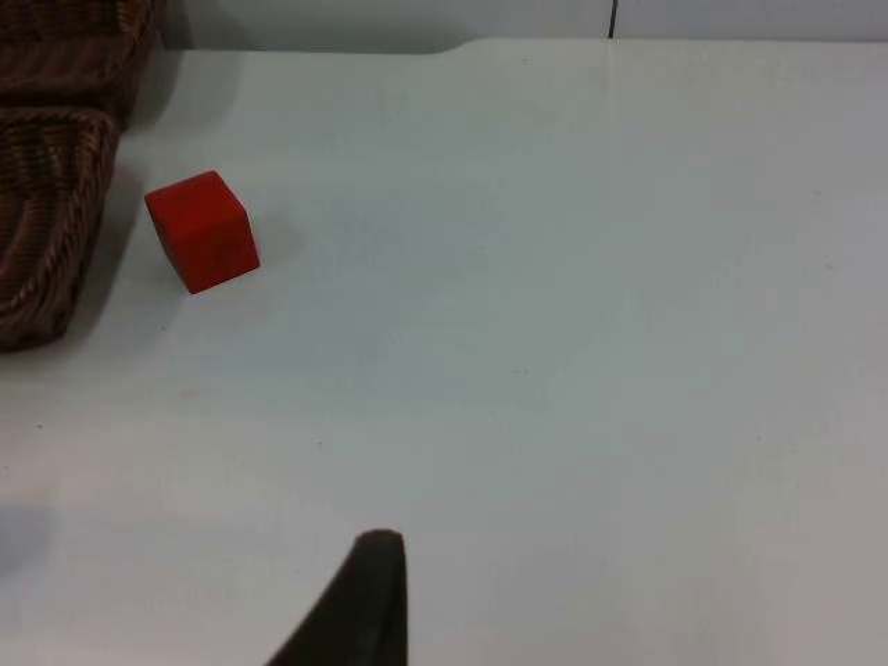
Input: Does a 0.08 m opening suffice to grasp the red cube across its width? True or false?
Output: True
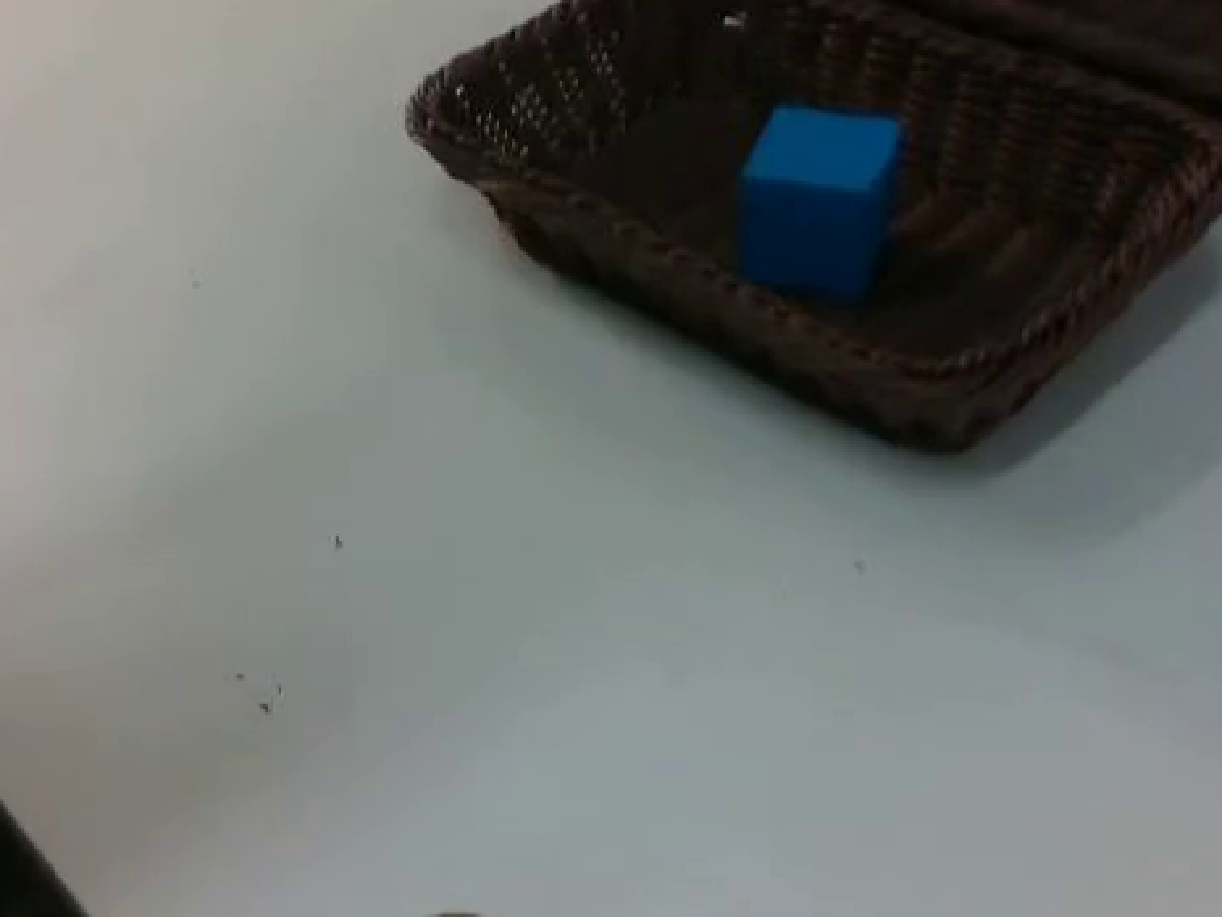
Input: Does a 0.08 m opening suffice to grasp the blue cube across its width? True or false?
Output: True
